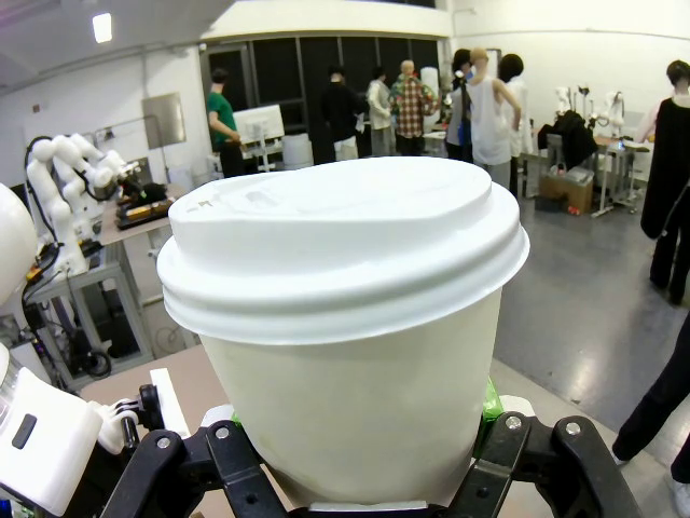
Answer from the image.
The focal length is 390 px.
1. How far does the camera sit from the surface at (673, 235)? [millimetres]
~2162 mm.
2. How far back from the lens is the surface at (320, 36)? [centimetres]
~600.7 cm.
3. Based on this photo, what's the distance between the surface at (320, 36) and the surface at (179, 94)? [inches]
~102.7 in.
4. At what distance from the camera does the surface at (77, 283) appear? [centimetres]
~171.1 cm.
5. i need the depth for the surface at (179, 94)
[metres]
~5.408 m.
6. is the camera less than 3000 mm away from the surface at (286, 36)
No.
